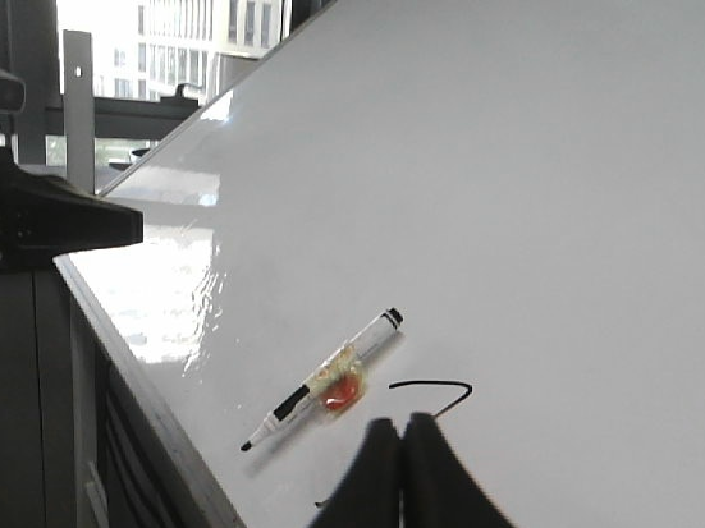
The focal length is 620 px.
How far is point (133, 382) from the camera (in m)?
0.577
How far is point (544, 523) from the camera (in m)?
0.314
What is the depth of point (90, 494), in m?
1.107
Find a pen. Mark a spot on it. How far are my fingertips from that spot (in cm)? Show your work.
Where the fingertips would meet: at (405, 463), depth ~ 11.7 cm
Pen: at (335, 384), depth ~ 43.1 cm
Forward = object depth - fingertip depth = 43.1 - 11.7 = 31.4 cm
Right of the fingertips ~ -4.6 cm
Down from the fingertips ~ 3.1 cm
Total distance = sqrt(forward**2 + right**2 + down**2) = sqrt(31.4**2 + (-4.6)**2 + 3.1**2) = 31.9 cm
